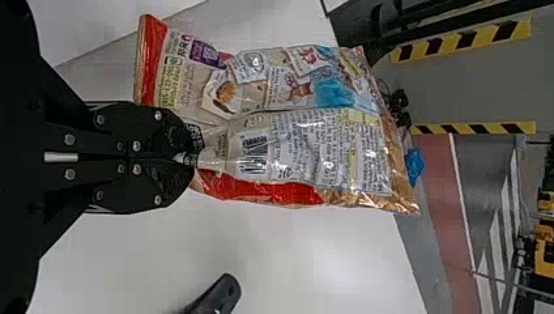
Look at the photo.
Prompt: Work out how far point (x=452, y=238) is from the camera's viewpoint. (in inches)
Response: 130.0

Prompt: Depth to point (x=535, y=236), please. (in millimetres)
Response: 6508

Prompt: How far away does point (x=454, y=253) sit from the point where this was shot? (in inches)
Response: 131.9

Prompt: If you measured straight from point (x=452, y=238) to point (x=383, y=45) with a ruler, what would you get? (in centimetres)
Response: 292.5

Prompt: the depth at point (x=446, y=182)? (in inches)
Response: 121.4

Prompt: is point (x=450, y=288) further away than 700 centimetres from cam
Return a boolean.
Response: False

